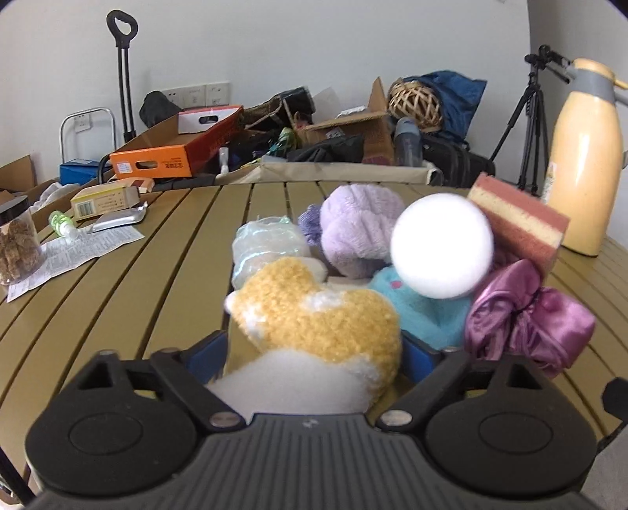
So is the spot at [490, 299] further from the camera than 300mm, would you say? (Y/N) N
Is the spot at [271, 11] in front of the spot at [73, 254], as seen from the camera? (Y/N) N
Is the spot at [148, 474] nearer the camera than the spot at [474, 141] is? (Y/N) Y
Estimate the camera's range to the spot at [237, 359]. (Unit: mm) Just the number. 174
